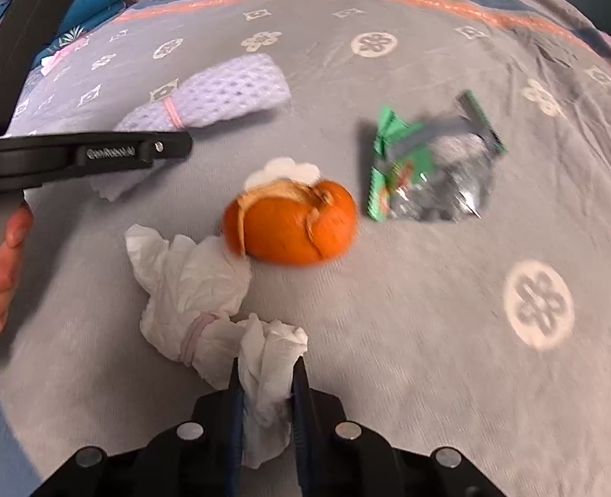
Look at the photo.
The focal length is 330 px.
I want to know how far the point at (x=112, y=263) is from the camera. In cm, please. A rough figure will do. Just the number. 18
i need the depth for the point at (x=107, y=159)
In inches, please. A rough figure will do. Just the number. 5
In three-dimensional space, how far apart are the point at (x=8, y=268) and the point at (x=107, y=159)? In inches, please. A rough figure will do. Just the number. 3
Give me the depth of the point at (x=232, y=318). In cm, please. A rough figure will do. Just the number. 15
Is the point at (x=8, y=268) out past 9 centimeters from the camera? Yes
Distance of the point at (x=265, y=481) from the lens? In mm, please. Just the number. 107
